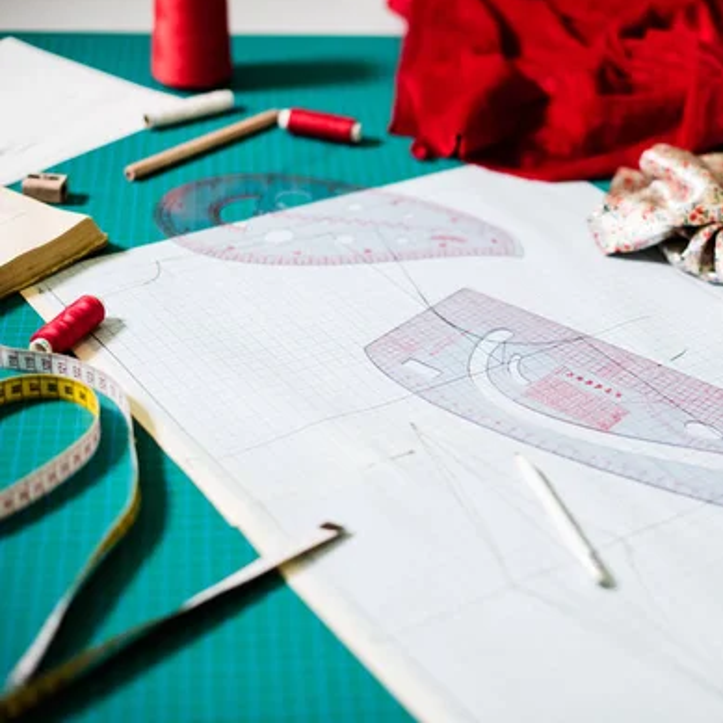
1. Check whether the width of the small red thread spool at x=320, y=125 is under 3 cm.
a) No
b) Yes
b
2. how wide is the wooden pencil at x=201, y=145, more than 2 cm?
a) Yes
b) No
b
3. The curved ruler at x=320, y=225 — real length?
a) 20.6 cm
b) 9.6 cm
a
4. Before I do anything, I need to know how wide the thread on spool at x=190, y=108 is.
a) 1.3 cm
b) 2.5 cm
a
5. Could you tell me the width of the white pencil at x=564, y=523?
0.7 cm
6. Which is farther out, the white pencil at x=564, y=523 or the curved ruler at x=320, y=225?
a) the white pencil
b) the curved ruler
b
